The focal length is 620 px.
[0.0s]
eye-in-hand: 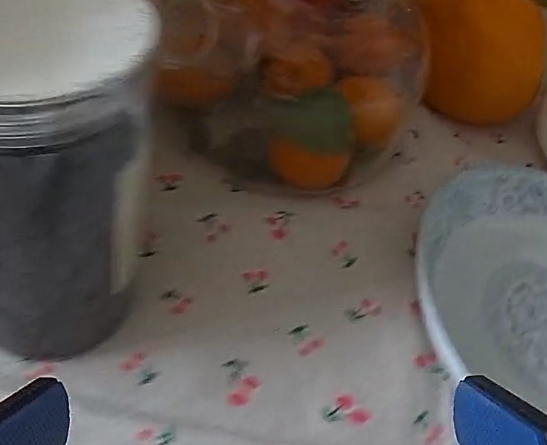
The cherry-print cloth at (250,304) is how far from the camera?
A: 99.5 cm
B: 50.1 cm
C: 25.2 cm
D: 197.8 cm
C
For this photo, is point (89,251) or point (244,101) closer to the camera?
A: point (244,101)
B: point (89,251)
B
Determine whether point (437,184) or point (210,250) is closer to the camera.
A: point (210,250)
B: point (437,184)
A
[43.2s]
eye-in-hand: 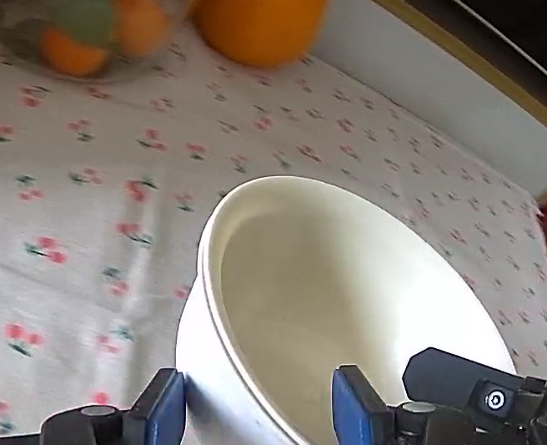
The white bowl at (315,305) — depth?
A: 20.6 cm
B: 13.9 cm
A
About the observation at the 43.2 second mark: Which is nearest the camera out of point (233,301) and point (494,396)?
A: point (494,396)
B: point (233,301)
A
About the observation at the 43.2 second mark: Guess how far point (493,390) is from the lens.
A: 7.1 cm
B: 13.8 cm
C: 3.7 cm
B
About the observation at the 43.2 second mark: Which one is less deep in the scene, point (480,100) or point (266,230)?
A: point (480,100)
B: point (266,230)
B
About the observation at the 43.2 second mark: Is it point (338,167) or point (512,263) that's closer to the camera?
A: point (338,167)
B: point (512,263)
A
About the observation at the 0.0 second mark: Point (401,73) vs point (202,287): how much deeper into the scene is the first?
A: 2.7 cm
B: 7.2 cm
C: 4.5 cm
C
